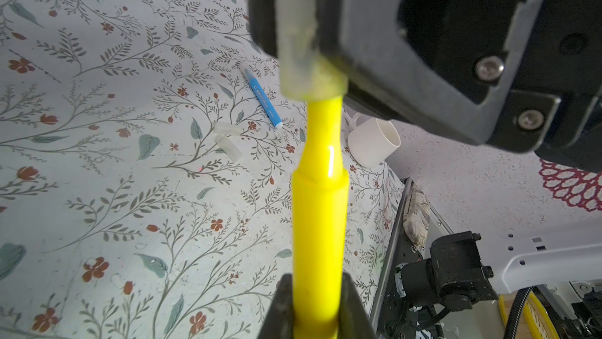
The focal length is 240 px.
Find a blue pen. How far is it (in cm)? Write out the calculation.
Location: (264, 99)
Endpoints: (243, 66), (280, 127)
Size in the image = sqrt((280 - 243)^2 + (127 - 66)^2) = 71 px
Actual size ≈ 12.2 cm
Depth = focal length * actual size / size in the image = 240 * 12.2 / 71 = 41.2 cm
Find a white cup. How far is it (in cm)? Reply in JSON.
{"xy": [373, 140], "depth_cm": 49.1}
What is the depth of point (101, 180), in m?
0.218
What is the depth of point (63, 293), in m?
0.172
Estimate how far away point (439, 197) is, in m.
0.660
